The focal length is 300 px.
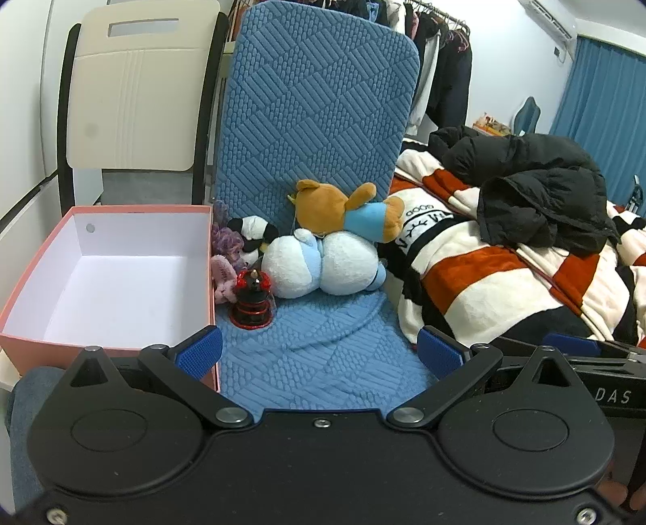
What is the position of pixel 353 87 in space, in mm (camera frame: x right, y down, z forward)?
(54, -346, 499)

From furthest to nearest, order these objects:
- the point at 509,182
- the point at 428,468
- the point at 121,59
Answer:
1. the point at 509,182
2. the point at 121,59
3. the point at 428,468

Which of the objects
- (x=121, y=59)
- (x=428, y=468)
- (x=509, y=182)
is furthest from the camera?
(x=509, y=182)

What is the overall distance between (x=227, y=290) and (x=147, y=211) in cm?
23.0

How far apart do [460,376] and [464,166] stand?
84.3cm

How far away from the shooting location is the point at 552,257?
1.828 ft

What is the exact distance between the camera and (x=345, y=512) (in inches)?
1.46

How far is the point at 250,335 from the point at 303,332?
9.6 cm

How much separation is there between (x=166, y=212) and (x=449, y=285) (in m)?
0.559

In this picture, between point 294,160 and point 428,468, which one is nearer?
point 428,468

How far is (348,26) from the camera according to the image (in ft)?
1.413

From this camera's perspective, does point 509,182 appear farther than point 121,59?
Yes

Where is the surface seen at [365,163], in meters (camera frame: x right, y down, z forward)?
(0.082, -0.211, 0.574)

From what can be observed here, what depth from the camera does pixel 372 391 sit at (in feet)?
1.483

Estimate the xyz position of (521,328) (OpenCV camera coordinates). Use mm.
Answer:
(323, 98, 409)

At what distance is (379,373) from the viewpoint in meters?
0.487

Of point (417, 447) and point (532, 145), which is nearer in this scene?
point (417, 447)

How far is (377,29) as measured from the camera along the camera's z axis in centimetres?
43.1

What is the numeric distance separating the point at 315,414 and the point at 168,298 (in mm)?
521

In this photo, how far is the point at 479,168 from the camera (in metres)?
0.751

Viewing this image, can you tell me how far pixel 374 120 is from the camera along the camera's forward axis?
529 millimetres

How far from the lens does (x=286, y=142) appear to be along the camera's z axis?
54.7 cm

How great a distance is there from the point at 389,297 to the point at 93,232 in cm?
66.1
